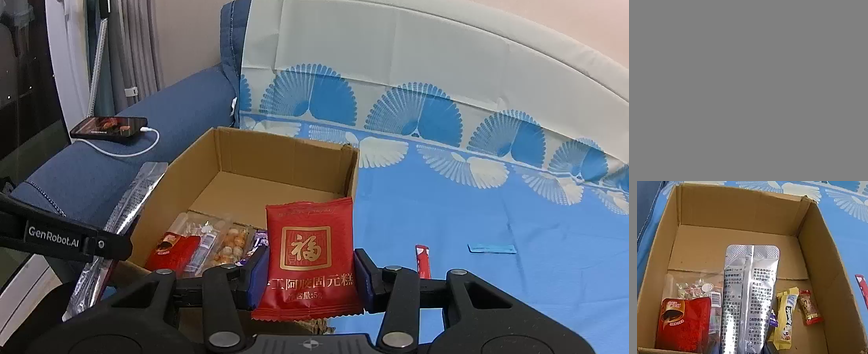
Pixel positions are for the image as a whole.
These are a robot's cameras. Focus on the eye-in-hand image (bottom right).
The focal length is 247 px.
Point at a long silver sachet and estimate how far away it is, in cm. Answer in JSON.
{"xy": [749, 311], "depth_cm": 15.7}
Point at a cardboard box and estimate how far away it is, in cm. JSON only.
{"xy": [842, 298], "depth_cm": 34.4}
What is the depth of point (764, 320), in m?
0.15
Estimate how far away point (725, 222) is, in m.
0.50
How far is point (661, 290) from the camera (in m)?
0.38
